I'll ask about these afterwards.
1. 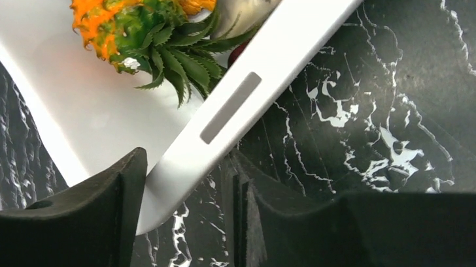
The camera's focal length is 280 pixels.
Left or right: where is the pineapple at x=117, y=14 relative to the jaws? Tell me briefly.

Hmm, left.

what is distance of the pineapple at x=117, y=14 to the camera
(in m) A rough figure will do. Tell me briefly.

About 0.23 m from the camera.

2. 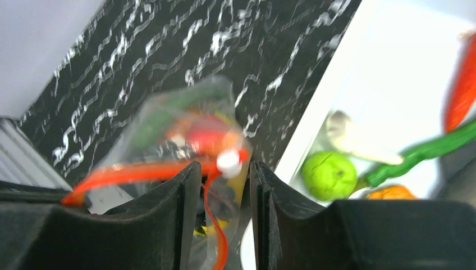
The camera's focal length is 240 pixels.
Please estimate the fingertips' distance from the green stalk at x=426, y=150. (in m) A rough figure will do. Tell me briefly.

Roughly 0.30 m.

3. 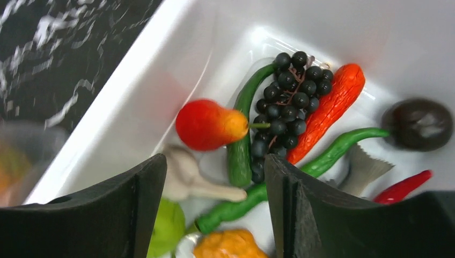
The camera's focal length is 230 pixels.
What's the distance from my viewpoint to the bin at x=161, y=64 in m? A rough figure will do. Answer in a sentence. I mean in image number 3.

The depth is 0.16 m.

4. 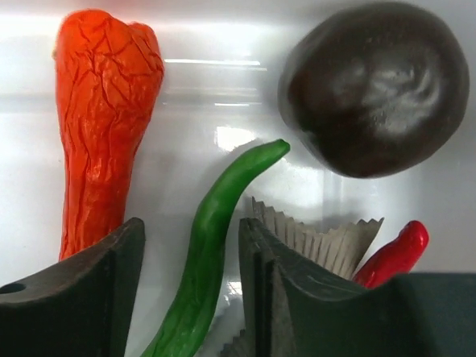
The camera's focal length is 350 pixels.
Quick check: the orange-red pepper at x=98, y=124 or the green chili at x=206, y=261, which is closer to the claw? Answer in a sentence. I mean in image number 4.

The answer is the green chili.

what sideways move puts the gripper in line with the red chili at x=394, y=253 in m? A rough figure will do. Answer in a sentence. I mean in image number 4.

My estimate is 0.08 m right.

